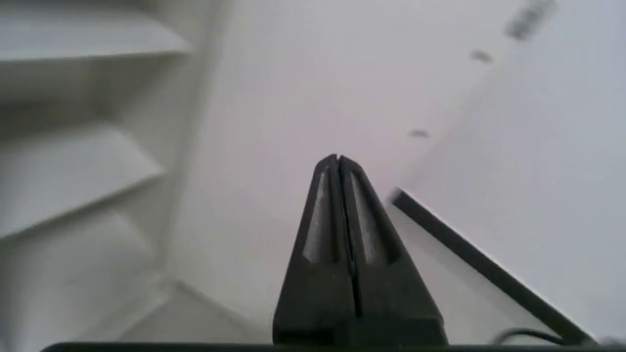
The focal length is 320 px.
Where in the image do you see any shelves, and how far from the camera (in mm)? Not visible? Then just say 'null'.
Answer: x=79, y=167, 338 millimetres
